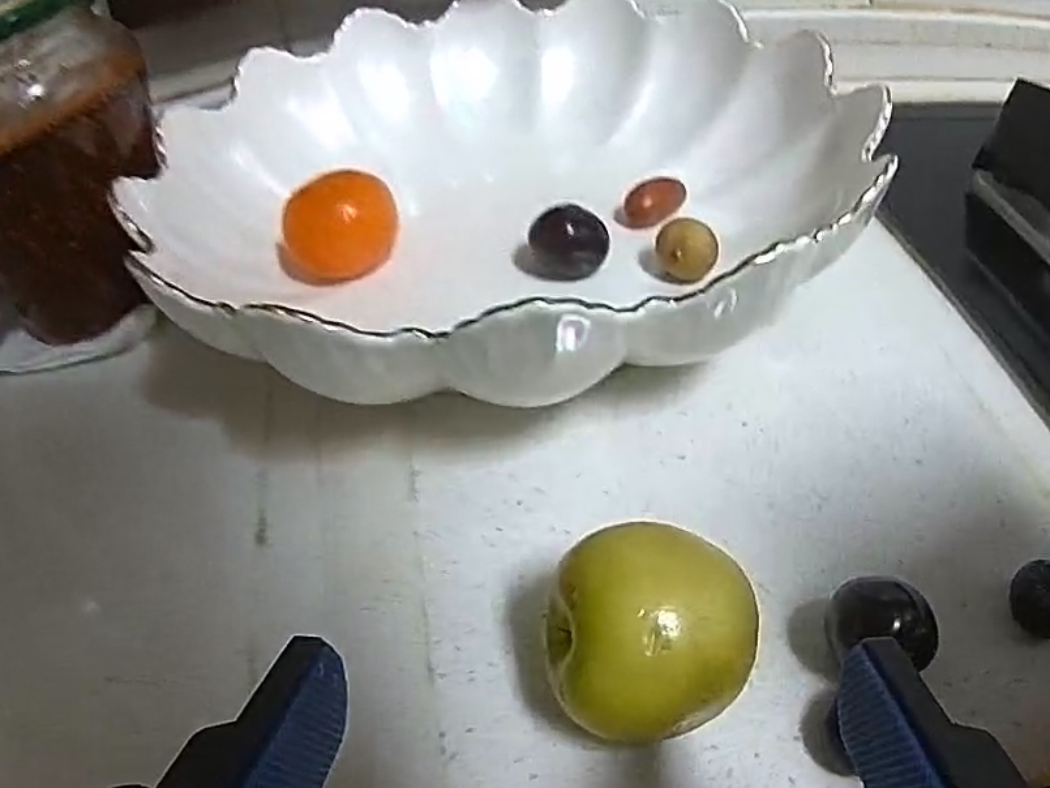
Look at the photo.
Estimate the green apple's real width, not how big it looks in the image. -> Around 0.05 metres, I'd say.
checking depth order, the orange fruit or the green apple nearer the camera? -> The green apple is the nearer one.
How far from the camera would you say the reddish grape @ (652, 197) is? -> I'd estimate 0.30 metres.
I'd like the distance from the camera to the white scalloped bowl. -> 0.38 metres, roughly.
closest to cam between the white speckled countertop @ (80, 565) and the greenish grape @ (688, 249)? -> The white speckled countertop is closer.
From where this photo was taken, how far away is the dark grape @ (570, 238)? -> Depth: 0.27 metres.
